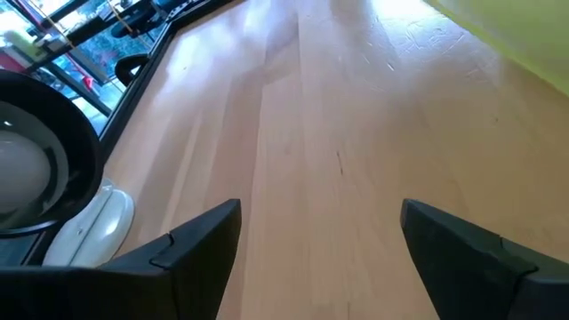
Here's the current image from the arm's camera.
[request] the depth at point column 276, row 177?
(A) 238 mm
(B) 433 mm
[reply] (A) 238 mm
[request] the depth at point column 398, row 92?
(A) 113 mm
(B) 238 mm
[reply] (B) 238 mm
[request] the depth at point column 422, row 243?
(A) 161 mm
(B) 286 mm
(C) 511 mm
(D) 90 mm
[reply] (D) 90 mm
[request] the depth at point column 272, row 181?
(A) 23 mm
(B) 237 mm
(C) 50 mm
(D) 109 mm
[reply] (B) 237 mm
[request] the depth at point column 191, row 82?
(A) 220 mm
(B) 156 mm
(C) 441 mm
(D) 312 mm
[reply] (C) 441 mm
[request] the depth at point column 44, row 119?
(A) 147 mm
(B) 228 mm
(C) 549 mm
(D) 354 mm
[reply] (B) 228 mm
